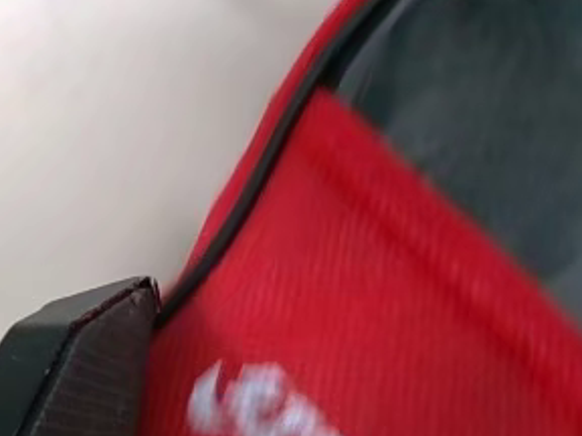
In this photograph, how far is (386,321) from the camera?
98 mm

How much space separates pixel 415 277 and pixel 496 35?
3.8 cm

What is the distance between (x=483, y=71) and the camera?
0.109m

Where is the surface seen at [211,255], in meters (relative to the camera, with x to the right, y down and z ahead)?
(-0.011, 0.005, 0.108)

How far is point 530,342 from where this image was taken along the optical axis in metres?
0.093

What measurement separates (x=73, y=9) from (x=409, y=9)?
70 mm

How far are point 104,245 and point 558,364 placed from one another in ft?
0.232

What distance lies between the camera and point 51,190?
13.3cm

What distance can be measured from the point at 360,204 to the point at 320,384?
0.081 ft

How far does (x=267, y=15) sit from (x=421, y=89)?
44mm

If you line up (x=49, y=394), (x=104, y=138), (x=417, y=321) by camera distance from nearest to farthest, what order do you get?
(x=49, y=394), (x=417, y=321), (x=104, y=138)

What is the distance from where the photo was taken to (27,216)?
0.431ft

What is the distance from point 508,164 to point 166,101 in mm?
61

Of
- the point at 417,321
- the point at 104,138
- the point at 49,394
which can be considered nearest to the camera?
the point at 49,394

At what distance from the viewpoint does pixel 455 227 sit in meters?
0.100

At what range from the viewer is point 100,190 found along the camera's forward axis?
13.1 centimetres

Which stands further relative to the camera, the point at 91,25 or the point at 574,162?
the point at 91,25

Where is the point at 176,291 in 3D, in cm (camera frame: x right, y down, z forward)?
(-1.5, 1.0, 10.7)

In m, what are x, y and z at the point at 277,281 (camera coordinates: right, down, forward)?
(-0.002, 0.008, 0.104)

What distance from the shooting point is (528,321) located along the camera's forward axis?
9.3 cm

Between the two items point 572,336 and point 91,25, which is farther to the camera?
point 91,25

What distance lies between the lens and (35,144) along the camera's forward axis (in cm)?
13.9

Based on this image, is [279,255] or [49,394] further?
[279,255]
